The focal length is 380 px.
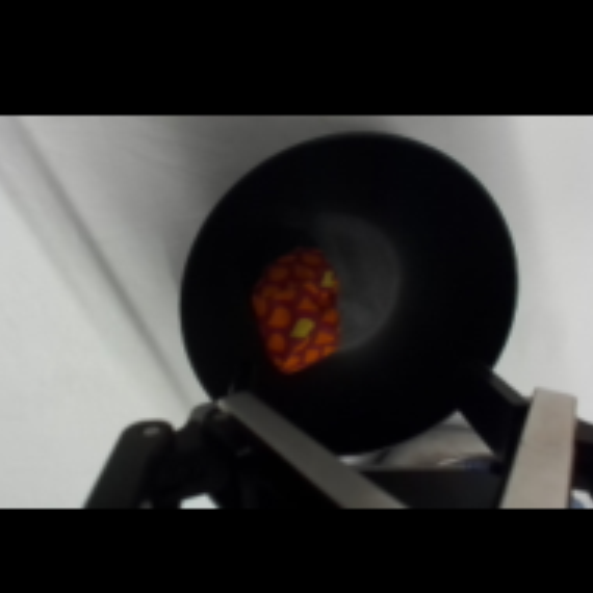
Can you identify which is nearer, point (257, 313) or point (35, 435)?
point (257, 313)

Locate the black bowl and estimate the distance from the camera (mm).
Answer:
(447,245), 223 mm

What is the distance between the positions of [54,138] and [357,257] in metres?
0.19

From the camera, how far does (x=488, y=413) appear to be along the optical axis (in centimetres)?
12.6

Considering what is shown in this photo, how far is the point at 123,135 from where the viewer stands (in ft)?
0.73

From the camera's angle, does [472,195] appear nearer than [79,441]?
Yes

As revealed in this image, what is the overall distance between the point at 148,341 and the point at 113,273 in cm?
5.1

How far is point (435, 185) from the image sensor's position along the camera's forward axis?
19.8 centimetres

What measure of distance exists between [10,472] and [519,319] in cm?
38.9

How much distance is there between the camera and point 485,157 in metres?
0.24

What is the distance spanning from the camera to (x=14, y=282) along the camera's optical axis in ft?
0.77

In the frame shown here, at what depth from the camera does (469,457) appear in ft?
0.82

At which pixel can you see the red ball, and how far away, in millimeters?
(298, 310), 231 millimeters

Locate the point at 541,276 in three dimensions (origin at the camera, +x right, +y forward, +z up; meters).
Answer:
(0.168, 0.267, 0.014)

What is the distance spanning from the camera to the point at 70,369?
0.829 ft

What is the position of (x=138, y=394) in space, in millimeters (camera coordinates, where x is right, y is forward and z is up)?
(-112, 262, -70)

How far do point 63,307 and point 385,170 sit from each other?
0.707 feet

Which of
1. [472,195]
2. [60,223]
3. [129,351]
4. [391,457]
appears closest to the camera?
[472,195]

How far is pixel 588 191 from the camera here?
0.26 metres
